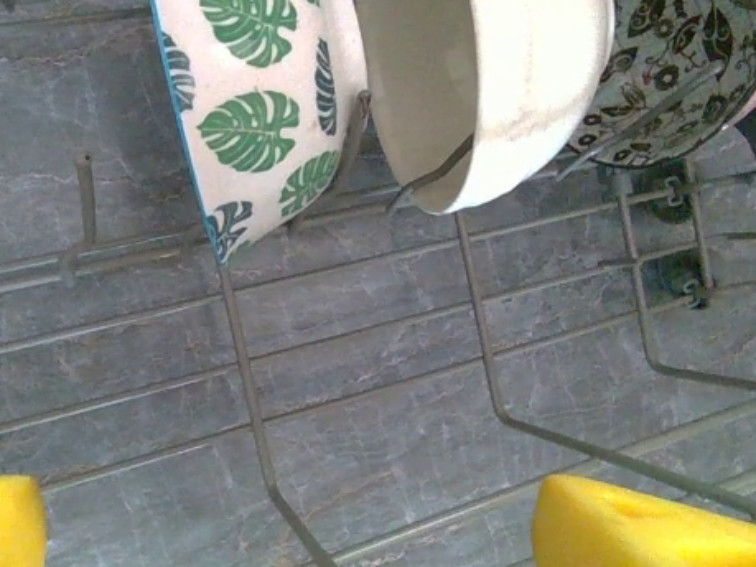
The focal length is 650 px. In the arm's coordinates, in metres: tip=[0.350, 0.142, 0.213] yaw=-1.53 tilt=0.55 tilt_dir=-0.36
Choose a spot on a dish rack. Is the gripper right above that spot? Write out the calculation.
Dish rack: at (305, 492)
Where the gripper would land: (186, 367)
Offset right in the picture ≈ 0.056 m
Offset up in the picture ≈ -0.059 m
Picture right, in the arm's axes = (cos(yaw), sin(yaw)) = (cos(-1.53), sin(-1.53)) = (0.041, -0.999)
Picture up, in the arm's axes = (-sin(yaw), cos(yaw)) = (0.999, 0.041)
Move = offset right × picture right + offset up × picture up = 0.056 × (0.041, -0.999) + (-0.059) × (0.999, 0.041) = (-0.057, -0.058) m
Goal = tip + move = (0.350, 0.142) + (-0.057, -0.058) = (0.293, 0.084) m
Distance to move = √((-0.057)² + (-0.058)²) = 0.081 m
Lined up (within 0.02 m)? 0.081 ≥ 0.02, so no
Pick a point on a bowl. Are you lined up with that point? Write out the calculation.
Bowl: at (257, 23)
Where the gripper would land: (186, 367)
Offset right in the picture ≈ 0.008 m
Offset up in the picture ≈ 0.100 m
Picture right, in the arm's axes = (cos(yaw), sin(yaw)) = (cos(-1.53), sin(-1.53)) = (0.041, -0.999)
Picture up, in the arm's axes = (-sin(yaw), cos(yaw)) = (0.999, 0.041)
Move = offset right × picture right + offset up × picture up = 0.008 × (0.041, -0.999) + 0.100 × (0.999, 0.041) = (0.100, -0.004) m
Goal = tip + move = (0.350, 0.142) + (0.100, -0.004) = (0.450, 0.138) m
Distance to move = √(0.100² + (-0.004)²) = 0.100 m
Lined up (within 0.02 m)? 0.100 ≥ 0.02, so no
